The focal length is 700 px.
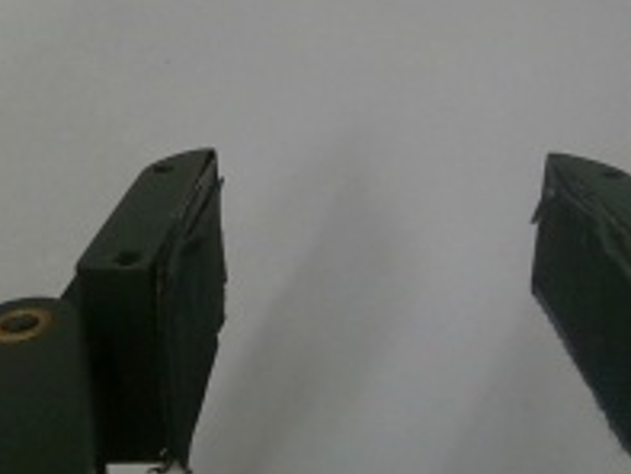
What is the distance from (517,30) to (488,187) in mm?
45

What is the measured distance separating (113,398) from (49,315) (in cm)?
1.2

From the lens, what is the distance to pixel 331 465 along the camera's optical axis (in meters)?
0.14

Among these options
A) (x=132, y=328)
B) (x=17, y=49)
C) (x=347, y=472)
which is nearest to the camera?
(x=132, y=328)

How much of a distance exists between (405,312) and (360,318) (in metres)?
0.01

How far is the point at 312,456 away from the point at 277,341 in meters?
0.03

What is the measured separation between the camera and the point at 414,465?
0.15 m

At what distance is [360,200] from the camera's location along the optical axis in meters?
0.16

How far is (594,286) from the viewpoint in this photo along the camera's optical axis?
8.9 centimetres

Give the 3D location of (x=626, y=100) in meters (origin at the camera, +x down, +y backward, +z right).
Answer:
(-0.035, -0.174, 0.079)

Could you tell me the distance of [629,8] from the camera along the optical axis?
182 millimetres

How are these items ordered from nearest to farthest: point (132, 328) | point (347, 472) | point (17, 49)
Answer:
point (132, 328) < point (347, 472) < point (17, 49)

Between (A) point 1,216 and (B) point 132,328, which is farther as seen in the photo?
(A) point 1,216

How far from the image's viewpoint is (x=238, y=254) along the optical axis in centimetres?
15.5

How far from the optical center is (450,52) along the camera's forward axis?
0.17 metres

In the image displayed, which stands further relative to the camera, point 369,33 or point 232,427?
point 369,33

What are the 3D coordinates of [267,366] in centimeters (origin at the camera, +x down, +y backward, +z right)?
(2.7, -14.9, -1.0)

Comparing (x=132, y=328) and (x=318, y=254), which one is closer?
(x=132, y=328)

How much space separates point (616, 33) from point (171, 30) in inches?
4.53

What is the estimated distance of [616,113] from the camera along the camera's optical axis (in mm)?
173

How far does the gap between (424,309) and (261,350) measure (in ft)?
0.12

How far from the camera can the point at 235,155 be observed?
6.35 inches

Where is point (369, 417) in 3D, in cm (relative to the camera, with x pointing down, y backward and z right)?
(3.8, -14.8, 1.2)
